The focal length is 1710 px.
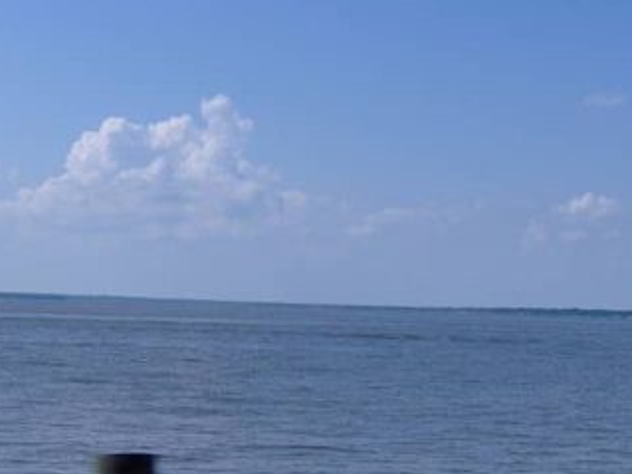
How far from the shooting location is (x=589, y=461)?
38287 mm

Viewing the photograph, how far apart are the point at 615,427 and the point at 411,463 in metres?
13.7

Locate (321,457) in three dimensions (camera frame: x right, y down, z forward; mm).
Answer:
(123, 4773, 37214)

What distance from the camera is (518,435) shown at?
43.9m

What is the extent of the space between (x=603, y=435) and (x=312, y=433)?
314 inches

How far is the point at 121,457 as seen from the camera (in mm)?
5317

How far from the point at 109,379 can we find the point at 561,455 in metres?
27.3

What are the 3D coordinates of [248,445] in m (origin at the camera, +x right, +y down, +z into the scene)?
(-1.54, 4.74, 38.95)

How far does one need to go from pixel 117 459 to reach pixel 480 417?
148 feet

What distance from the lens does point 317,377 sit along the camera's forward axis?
232ft

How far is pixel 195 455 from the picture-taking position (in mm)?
36079

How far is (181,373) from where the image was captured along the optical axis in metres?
70.2

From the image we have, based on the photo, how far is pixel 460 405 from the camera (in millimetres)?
54594

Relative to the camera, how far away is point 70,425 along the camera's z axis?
139 ft

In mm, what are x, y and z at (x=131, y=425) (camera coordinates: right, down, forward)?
(-4699, 4801, 43461)

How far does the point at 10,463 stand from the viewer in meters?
33.5

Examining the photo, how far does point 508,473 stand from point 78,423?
12790 millimetres
